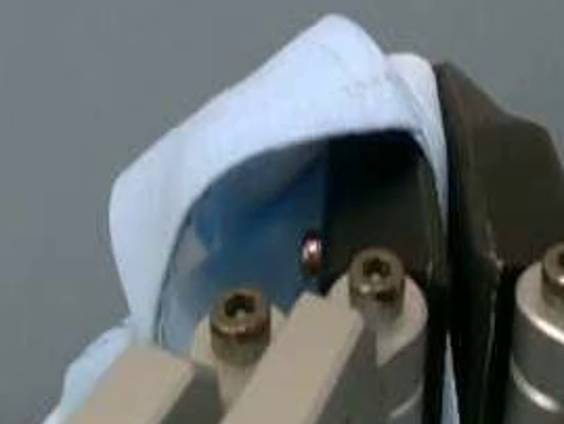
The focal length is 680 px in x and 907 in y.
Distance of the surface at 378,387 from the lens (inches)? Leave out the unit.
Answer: 3.4
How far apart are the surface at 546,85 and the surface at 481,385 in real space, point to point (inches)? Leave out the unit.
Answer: 19.2
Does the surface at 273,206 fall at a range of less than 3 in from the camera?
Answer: Nope.
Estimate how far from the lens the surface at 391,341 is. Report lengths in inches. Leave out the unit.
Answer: 3.5
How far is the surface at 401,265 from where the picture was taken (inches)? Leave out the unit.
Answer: 3.6
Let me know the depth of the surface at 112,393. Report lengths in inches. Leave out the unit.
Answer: 3.0
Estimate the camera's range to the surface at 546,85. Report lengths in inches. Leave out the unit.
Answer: 21.2
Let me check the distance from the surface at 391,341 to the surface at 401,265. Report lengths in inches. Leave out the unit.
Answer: 0.3
